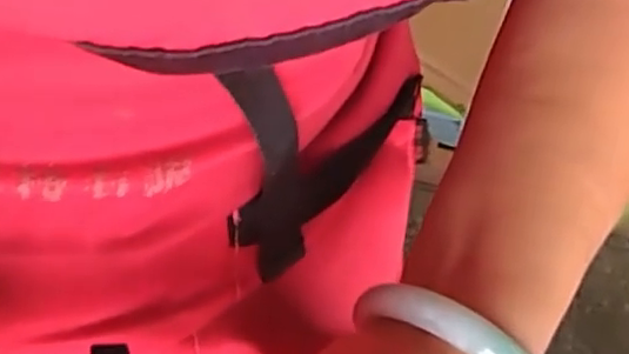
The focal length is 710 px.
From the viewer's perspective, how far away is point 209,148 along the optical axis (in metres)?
0.255

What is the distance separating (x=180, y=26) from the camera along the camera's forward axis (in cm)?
16.7

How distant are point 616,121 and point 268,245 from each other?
0.136 metres

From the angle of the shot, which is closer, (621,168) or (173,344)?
(621,168)

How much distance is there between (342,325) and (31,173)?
16.6 centimetres

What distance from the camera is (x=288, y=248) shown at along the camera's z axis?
1.019 ft

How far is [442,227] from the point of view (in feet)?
0.899

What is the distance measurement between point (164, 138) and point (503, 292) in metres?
0.124

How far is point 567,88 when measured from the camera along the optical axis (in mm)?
280

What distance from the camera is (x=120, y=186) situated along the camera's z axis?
24.3 centimetres

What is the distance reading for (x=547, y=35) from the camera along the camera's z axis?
293 millimetres

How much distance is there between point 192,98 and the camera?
9.43 inches

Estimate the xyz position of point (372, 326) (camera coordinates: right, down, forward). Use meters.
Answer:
(0.019, 0.052, 0.250)

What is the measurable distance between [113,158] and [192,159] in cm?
2.9

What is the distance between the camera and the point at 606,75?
280 millimetres

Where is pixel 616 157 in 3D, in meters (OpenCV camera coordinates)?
(0.102, -0.006, 0.269)

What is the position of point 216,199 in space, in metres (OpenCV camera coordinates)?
(-0.038, 0.009, 0.272)

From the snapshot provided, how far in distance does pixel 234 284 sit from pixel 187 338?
3.4 cm

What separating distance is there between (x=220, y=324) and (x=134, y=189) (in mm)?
97
